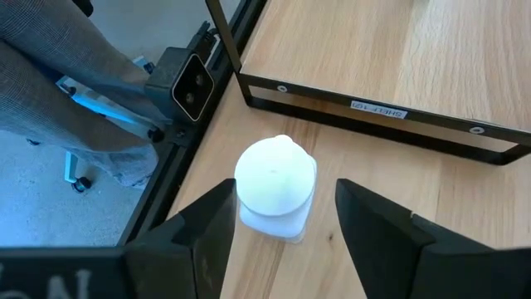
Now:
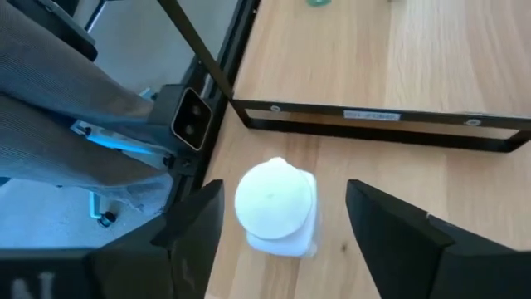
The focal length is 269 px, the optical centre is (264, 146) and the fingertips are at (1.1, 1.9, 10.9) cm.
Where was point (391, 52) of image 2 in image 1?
[406, 49]
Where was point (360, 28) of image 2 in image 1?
[379, 20]
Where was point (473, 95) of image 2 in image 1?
[481, 104]
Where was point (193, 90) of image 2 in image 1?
[199, 57]
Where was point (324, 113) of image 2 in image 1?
[331, 101]
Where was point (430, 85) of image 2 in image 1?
[441, 87]
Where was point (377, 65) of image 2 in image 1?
[392, 60]
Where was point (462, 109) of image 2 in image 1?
[469, 115]
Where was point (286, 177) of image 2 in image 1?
[291, 155]
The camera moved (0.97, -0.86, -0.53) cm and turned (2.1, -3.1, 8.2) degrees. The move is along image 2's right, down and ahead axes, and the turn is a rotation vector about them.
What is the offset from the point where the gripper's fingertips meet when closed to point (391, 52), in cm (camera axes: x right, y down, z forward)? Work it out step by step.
Match in image 1: (406, 49)
Lens distortion: small
Without the rotation = (406, 49) rotated by (-2.1, 3.1, -8.2) degrees = (408, 37)
Shift in x = 408 - 391 = 17 px
Pixels from centre = 408 - 264 = 144 px
Depth = (focal length * move right - pixels from centre * move ahead) / shift = (269 * 0.97 - 144 * (-0.53)) / 17 = (260.93 - (-76.32)) / 17 = 337.25 / 17 = 19.8 cm
Right of the camera = (x - centre x) * depth / focal length = (391 - 264) * 19.8 / 269 = 9.3 cm
Down from the camera = (y - centre y) * depth / focal length = (52 - 146) * 19.8 / 269 = -6.9 cm
From the fingertips = (right, down, depth) - fingertips = (9.3, -6.9, 19.8) - (1.1, 1.9, 10.9) = (8.2, -8.8, 8.9) cm
Would closing now pinch that exact spot? no
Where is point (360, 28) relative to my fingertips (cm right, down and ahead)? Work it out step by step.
Match in image 1: (379, 20)
Lens distortion: small
Without the rotation = (379, 20) rotated by (-2.1, 3.1, -8.2) degrees = (376, 13)
Shift in x = 376 - 360 = 16 px
Pixels from centre = 376 - 264 = 112 px
Depth = (focal length * move right - pixels from centre * move ahead) / shift = (269 * 0.97 - 112 * (-0.53)) / 16 = (260.93 - (-59.36)) / 16 = 320.29 / 16 = 20.0 cm
Right of the camera = (x - centre x) * depth / focal length = (360 - 264) * 20.0 / 269 = 7.1 cm
Down from the camera = (y - centre y) * depth / focal length = (28 - 146) * 20.0 / 269 = -8.8 cm
From the fingertips = (right, down, depth) - fingertips = (7.1, -8.8, 20.0) - (1.1, 1.9, 10.9) = (6.0, -10.7, 9.1) cm
Would closing now pinch that exact spot? no
